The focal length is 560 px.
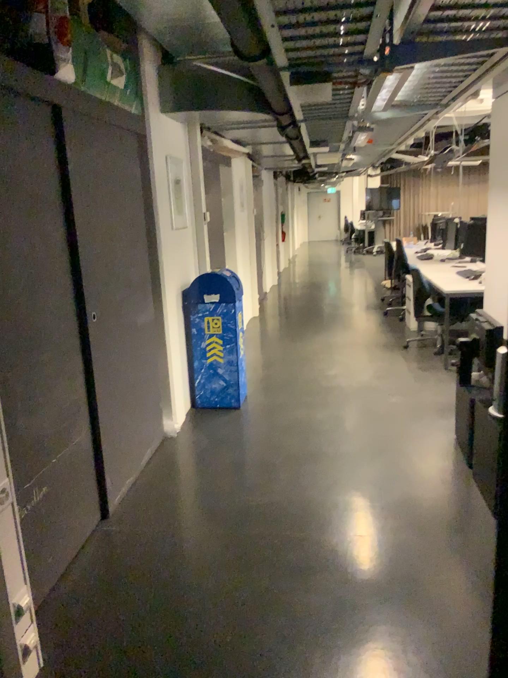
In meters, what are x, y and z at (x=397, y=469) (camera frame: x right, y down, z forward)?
(0.84, 0.80, 3.29)

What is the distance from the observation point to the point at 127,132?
330cm

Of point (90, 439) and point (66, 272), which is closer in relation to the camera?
point (66, 272)

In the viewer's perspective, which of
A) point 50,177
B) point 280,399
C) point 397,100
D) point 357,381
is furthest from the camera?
point 357,381

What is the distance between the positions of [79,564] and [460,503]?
1884 millimetres

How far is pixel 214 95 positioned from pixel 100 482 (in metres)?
2.65

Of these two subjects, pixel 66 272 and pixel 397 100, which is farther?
pixel 397 100

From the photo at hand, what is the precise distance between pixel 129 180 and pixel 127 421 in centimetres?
142

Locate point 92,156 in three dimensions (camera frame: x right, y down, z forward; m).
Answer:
(-0.80, -0.87, 2.81)

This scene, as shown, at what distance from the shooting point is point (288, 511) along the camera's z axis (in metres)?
2.91

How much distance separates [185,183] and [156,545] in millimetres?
2907

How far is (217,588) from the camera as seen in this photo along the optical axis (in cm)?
234

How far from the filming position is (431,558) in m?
2.46

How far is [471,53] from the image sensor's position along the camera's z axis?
240cm

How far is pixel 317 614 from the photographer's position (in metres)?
2.17

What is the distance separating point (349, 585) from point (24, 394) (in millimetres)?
1517

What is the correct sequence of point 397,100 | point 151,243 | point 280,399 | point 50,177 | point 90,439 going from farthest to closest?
point 280,399
point 151,243
point 397,100
point 90,439
point 50,177

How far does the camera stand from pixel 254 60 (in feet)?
8.40

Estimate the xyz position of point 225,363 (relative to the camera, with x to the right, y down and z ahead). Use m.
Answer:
(-0.22, 0.24, 4.39)

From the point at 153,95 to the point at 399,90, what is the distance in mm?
1497

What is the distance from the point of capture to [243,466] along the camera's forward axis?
344 centimetres

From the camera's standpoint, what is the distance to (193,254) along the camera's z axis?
4.68 metres

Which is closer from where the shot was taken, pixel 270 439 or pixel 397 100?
pixel 397 100
